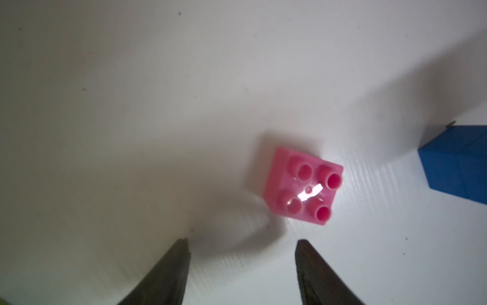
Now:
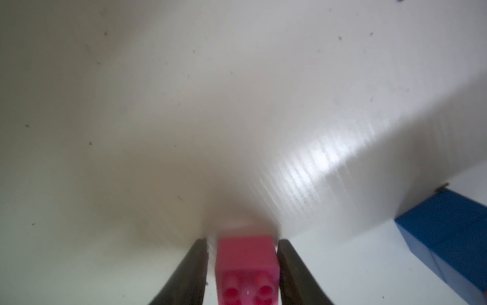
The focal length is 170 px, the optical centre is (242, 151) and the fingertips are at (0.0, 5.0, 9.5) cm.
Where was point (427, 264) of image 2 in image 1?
[446, 190]
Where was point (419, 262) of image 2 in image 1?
[438, 193]
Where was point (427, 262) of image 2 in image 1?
[446, 187]
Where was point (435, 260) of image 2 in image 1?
[461, 166]
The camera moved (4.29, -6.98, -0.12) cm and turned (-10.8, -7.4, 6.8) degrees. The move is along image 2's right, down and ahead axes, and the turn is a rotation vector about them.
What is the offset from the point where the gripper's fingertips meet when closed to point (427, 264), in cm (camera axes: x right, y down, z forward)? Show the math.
Same point in image 1: (446, 190)
Lens distortion: small
Without the rotation = (446, 190) rotated by (10.8, 7.4, -6.8) degrees = (508, 132)
Disparity in y = 132 - 264 = -132 px
Pixels from centre = 132 - 151 = -19 px
Depth = (focal length * move down - pixels from centre * move ahead) / disparity = (170 * (-6.98) - (-19) * (-0.12)) / (-132) = (-1186.6 - 2.28) / (-132) = -1188.88 / (-132) = 9.0 cm
Right of the camera: about 9.8 cm
Down from the camera: about 5.6 cm
From the fingertips = (right, down, depth) - fingertips = (9.8, 5.6, 9.0) - (0.0, 5.0, 9.5) = (9.8, 0.6, -0.5) cm
If I closed now, would that point be between the fingertips? no
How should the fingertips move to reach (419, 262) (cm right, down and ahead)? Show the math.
Same point in image 1: (438, 193)
Lens distortion: small
Without the rotation = (438, 193) rotated by (10.8, 7.4, -6.8) degrees = (496, 136)
Disparity in y = 136 - 262 = -126 px
Pixels from centre = 136 - 151 = -15 px
Depth = (focal length * move down - pixels from centre * move ahead) / disparity = (170 * (-6.98) - (-15) * (-0.12)) / (-126) = (-1186.6 - 1.8) / (-126) = -1188.4 / (-126) = 9.4 cm
Right of the camera: about 9.9 cm
Down from the camera: about 5.8 cm
From the fingertips = (right, down, depth) - fingertips = (9.9, 5.8, 9.4) - (0.0, 5.0, 9.5) = (9.9, 0.8, -0.1) cm
If I closed now, would that point be between the fingertips? no
